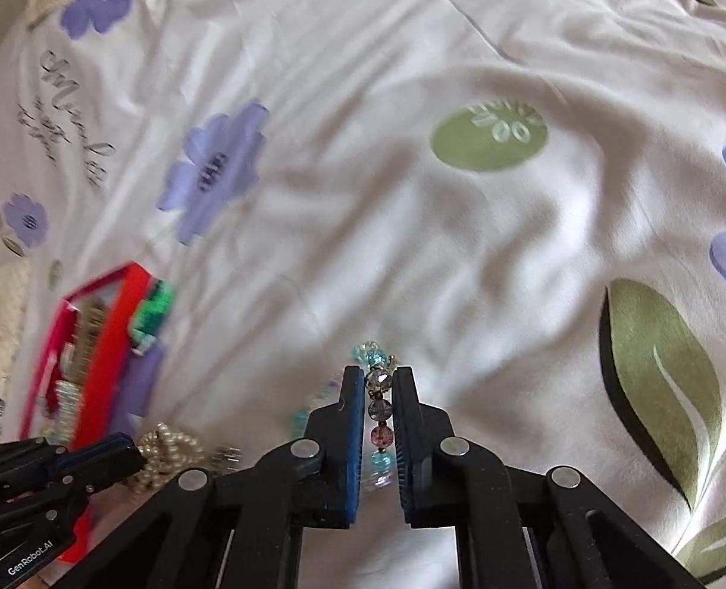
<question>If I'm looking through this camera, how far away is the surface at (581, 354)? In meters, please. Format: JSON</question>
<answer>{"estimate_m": 0.114}</answer>
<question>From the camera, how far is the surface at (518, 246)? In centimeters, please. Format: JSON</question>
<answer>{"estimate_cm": 15.0}</answer>
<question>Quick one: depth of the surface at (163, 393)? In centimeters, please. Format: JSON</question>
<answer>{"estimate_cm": 22.4}</answer>
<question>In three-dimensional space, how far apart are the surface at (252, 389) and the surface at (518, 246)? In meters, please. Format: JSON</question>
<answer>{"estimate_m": 0.150}</answer>
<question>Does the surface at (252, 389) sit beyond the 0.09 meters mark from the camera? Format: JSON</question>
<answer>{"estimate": true}</answer>
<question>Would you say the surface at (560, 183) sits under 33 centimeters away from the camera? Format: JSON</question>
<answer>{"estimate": true}</answer>
